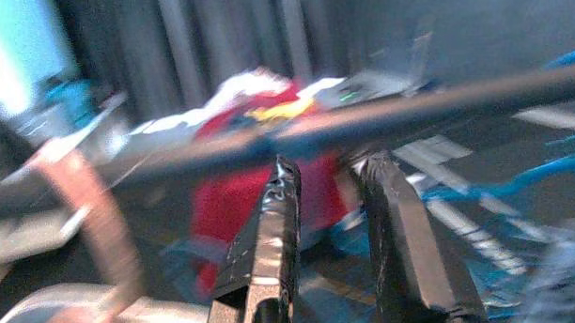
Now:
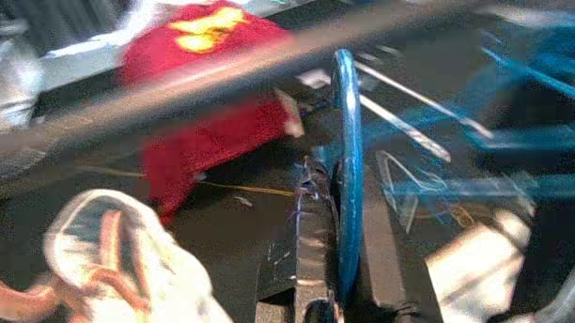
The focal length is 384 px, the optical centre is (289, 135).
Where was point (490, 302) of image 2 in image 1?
out of view
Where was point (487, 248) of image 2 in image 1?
out of view
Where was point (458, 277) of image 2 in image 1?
out of view
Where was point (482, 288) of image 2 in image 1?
out of view
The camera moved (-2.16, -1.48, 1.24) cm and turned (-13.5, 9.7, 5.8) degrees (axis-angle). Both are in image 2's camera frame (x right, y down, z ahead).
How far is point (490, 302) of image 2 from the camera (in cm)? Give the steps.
Same point in image 1: out of view, so can't triangulate
Depth ≈ 89.8 cm
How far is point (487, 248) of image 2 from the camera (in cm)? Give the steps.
Same point in image 1: out of view, so can't triangulate
Depth ≈ 98.2 cm
